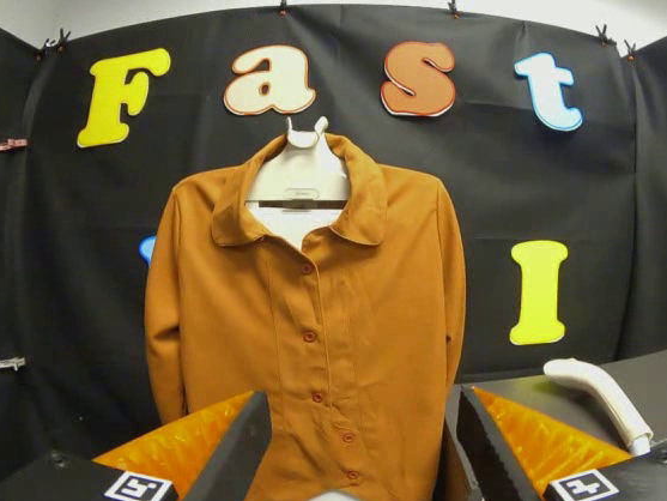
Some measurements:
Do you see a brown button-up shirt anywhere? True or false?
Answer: true
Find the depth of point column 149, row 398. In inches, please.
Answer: 34.9 inches
